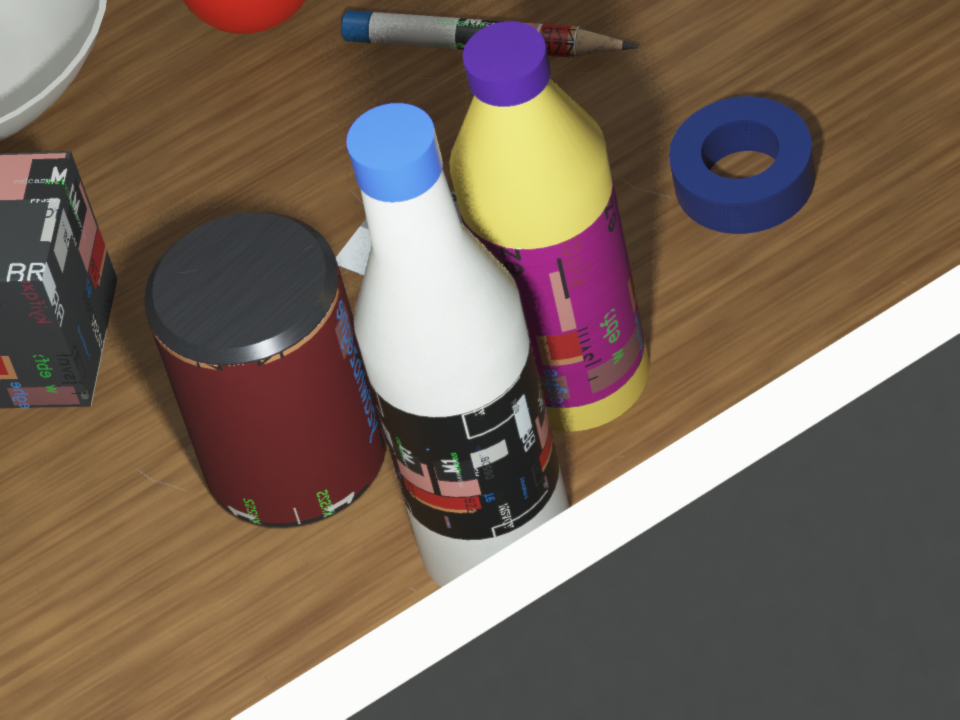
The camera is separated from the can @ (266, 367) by 1.38 m.
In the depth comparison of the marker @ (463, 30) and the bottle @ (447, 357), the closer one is the bottle.
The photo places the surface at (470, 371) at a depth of 1.31 m.
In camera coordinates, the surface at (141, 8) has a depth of 1.65 m.
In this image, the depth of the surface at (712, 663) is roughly 1.12 m.
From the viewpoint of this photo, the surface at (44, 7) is 1.65 m away.
